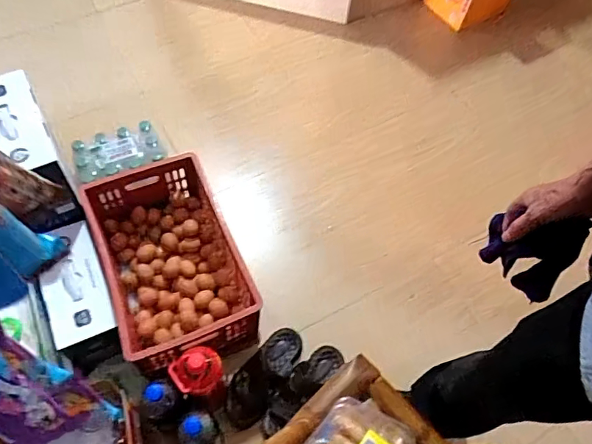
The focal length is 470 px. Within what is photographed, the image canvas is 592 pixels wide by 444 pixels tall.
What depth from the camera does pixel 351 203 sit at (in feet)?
4.533

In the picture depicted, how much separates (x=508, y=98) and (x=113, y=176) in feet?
4.030

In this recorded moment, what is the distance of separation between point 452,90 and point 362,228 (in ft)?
1.848

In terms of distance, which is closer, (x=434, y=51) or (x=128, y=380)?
(x=128, y=380)

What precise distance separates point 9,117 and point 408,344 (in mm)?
1027

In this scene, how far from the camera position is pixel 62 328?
3.098ft

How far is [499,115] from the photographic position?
5.025ft

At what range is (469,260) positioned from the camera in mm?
1321

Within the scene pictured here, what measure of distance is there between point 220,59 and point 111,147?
44.4 centimetres

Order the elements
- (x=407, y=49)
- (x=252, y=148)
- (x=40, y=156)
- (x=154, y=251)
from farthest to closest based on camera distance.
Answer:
(x=407, y=49) → (x=252, y=148) → (x=154, y=251) → (x=40, y=156)

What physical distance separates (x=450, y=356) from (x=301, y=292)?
0.394m

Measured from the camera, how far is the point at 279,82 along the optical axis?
143.1 cm

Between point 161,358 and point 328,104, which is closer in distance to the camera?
point 161,358

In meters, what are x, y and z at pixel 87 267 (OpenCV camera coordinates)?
(-0.453, 0.100, 1.005)

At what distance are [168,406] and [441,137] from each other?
43.41 inches

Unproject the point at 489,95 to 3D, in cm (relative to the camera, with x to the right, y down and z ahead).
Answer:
(61.5, -40.2, 154.3)

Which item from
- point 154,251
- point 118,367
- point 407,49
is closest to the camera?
point 118,367

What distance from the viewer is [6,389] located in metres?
0.224

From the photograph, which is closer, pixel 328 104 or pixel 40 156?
pixel 40 156

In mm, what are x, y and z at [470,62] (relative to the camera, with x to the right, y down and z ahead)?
(563, -516, 1565)

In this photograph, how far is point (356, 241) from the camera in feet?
4.397

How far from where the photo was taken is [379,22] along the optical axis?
1.515 m

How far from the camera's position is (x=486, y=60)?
5.150 feet
